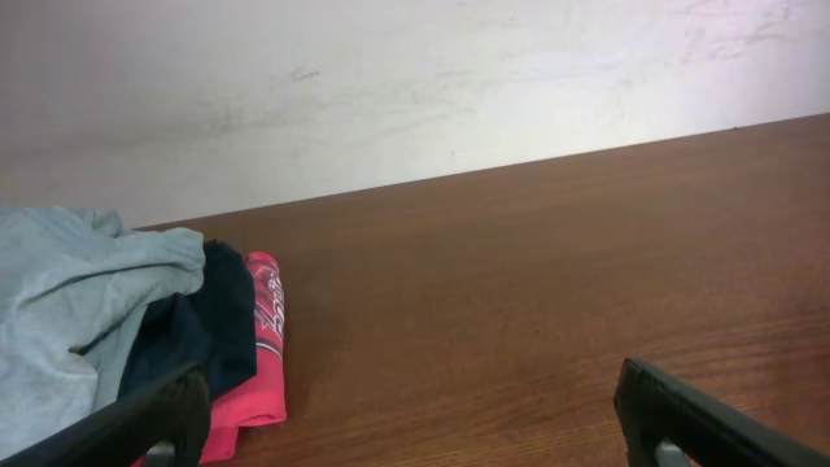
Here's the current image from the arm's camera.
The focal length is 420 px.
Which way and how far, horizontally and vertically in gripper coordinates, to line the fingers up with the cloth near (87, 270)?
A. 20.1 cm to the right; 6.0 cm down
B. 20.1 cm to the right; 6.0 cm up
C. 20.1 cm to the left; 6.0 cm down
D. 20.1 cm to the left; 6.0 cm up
C.
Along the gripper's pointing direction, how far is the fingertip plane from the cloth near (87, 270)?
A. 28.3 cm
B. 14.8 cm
B.
